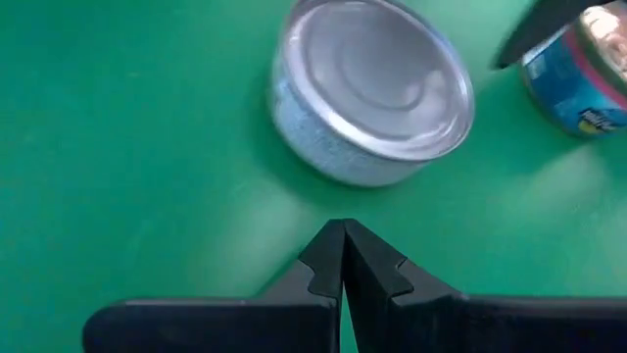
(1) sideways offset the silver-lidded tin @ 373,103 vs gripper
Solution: Close to 0.01 meters to the right.
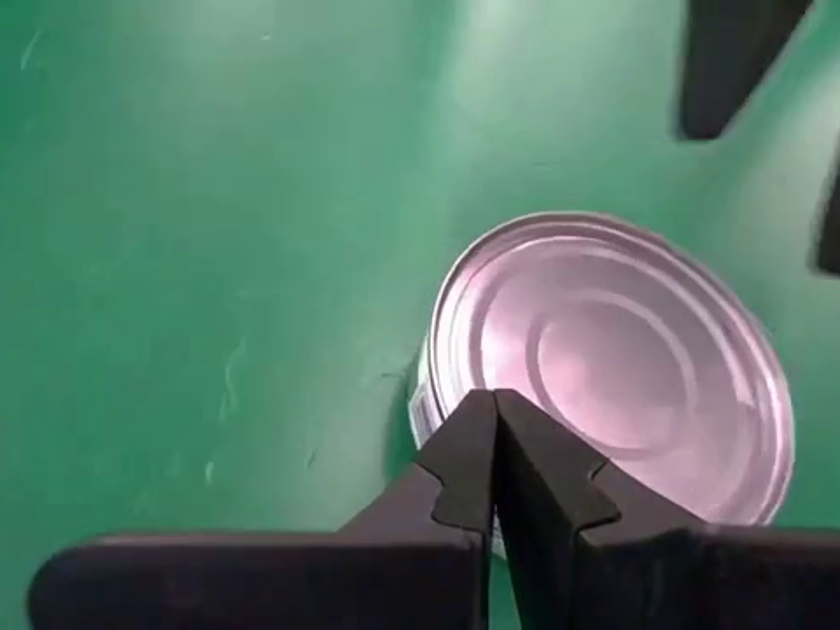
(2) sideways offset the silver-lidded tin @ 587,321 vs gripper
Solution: Close to 0.02 meters to the right.
